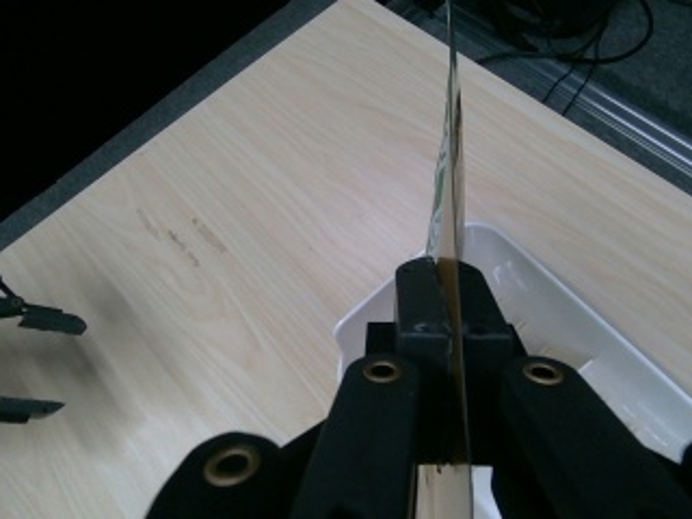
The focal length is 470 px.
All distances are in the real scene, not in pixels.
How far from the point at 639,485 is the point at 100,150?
144.7 cm

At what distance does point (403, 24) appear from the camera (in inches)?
20.26

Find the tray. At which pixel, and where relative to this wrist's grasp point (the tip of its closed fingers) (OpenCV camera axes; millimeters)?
(578, 334), offset (129, 41, 175)

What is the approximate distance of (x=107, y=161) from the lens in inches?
50.22

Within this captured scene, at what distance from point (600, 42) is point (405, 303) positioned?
153.0 centimetres

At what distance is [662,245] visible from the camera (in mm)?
362

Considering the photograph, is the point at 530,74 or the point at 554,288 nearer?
the point at 554,288

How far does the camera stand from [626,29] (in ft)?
4.211

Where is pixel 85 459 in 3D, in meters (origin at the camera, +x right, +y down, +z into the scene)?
(-0.202, 0.156, 0.384)

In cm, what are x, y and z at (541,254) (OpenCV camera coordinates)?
(16.3, -0.5, 37.9)

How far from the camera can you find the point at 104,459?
38.1 cm

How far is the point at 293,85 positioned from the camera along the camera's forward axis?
506 mm

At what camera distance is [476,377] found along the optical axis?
7.8 centimetres

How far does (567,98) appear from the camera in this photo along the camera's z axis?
4.023 ft

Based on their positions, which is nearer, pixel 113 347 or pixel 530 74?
pixel 113 347

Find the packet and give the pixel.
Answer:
(453, 163)

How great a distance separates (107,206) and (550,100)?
114.9 cm

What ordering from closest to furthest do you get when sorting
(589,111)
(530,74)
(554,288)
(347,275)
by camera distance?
(554,288) < (347,275) < (589,111) < (530,74)

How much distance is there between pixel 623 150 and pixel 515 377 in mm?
1288
